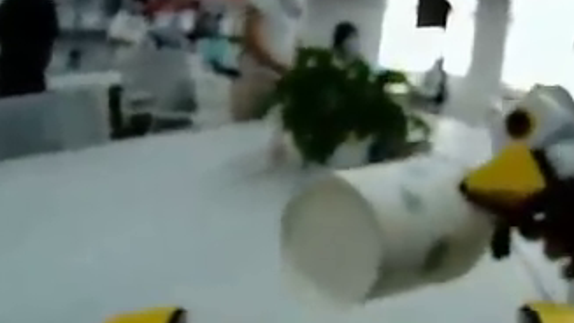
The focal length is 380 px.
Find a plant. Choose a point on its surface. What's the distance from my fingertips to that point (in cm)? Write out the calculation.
Where the fingertips would meet: pixel (335, 297), depth ≈ 12.4 cm
Plant: pixel (334, 102), depth ≈ 77.8 cm
Forward = object depth − fingertip depth = 77.8 − 12.4 = 65.4 cm
Right of the fingertips ≈ -1.6 cm
Down from the fingertips ≈ -15.6 cm
Straight-line distance = √(forward² + right² + down²) = √(65.4² + (-1.6)² + (-15.6)²) = 67.3 cm
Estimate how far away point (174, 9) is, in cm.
473.8
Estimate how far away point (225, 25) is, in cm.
533.2
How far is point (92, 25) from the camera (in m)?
3.882
